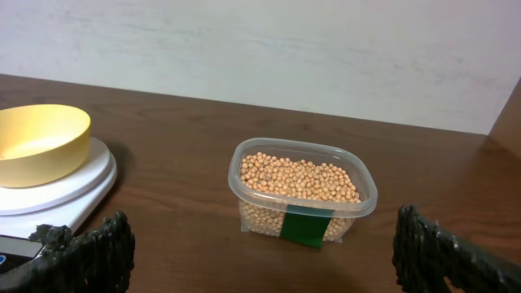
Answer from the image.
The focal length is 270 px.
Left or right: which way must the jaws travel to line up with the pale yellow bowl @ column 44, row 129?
Easy: left.
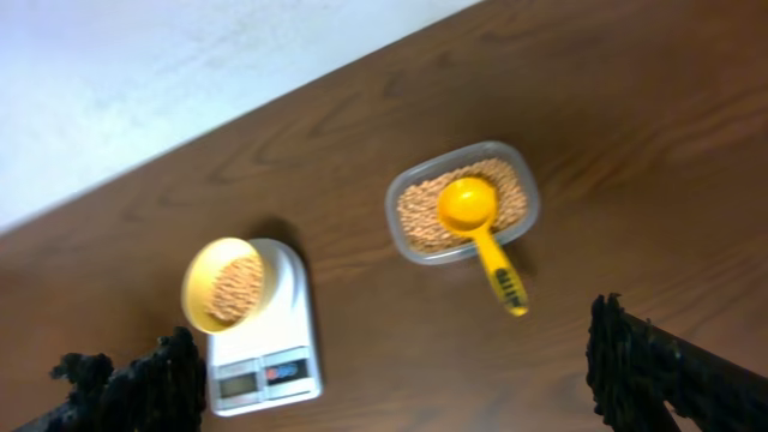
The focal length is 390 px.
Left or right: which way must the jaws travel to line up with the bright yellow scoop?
Easy: right.
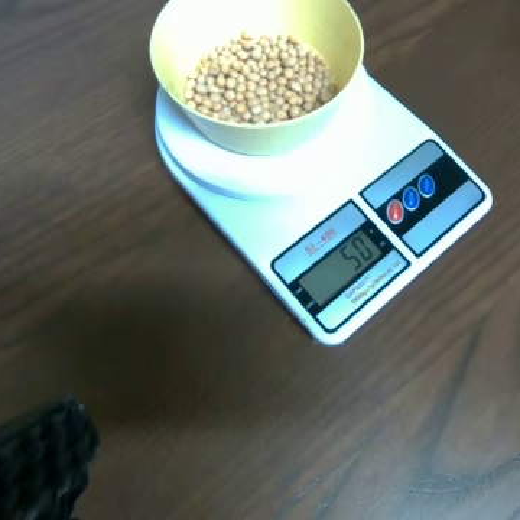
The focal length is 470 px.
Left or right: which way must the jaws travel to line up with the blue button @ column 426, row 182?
Easy: right.
